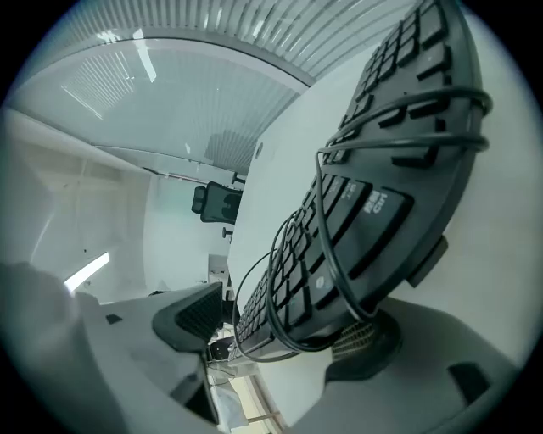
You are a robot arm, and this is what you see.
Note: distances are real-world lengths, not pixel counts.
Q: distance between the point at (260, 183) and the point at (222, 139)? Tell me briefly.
Close to 0.46m.
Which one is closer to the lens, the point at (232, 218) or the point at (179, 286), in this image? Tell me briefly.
Closer: the point at (232, 218)
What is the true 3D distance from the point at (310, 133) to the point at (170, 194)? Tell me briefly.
Estimated: 3.35m.
